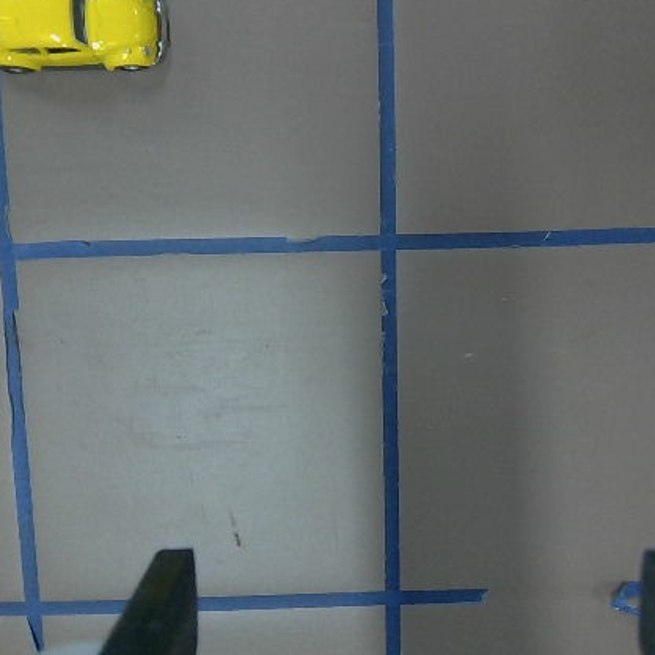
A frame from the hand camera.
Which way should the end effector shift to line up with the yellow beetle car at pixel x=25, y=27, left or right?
Left

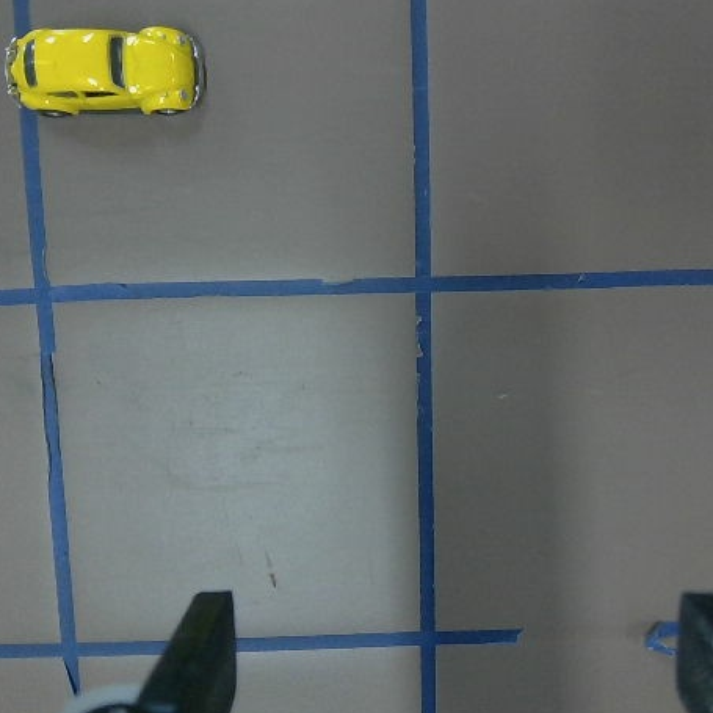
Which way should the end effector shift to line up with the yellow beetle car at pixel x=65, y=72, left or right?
Left

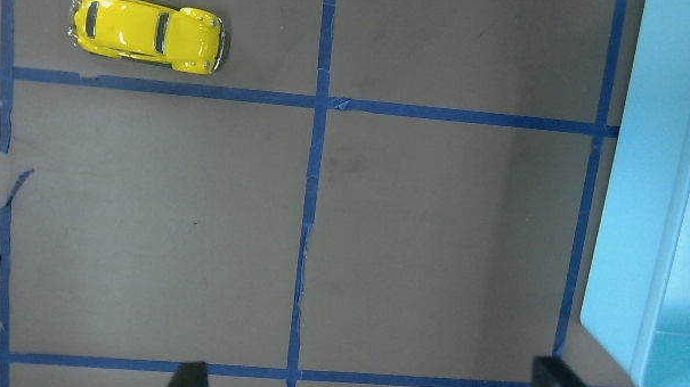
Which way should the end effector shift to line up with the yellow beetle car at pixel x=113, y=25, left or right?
Left

